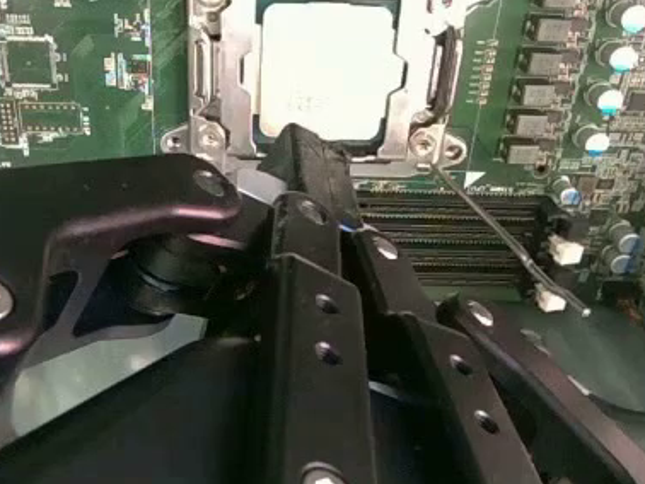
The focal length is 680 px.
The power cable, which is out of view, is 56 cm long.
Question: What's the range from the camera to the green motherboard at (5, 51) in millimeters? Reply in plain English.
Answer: Somewhere near 204 mm.

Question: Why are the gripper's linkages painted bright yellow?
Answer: The gripper's linkages are not yellow; they are black.

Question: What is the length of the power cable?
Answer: 56 cm

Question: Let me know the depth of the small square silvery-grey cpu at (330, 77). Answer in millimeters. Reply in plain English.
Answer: Approximately 210 mm.

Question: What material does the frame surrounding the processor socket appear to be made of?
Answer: Shiny metal

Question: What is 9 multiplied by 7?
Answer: 63

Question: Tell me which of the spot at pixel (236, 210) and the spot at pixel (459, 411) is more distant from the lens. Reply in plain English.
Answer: That's the spot at pixel (236, 210).

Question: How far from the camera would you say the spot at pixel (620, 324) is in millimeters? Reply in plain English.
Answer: Somewhere near 270 mm.

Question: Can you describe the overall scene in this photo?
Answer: A black mechanical gripper reaches over a green circuit board. A processor sits in a metal-framed socket at the top, with a row of dark slots below it and small electronic components along the right side.

